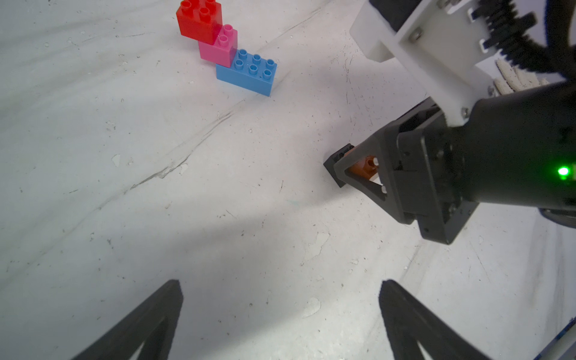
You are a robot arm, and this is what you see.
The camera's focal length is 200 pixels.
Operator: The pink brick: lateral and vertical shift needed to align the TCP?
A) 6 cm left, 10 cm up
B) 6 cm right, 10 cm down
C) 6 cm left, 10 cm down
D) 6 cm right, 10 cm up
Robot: A
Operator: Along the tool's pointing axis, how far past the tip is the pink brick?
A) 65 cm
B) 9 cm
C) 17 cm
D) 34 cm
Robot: C
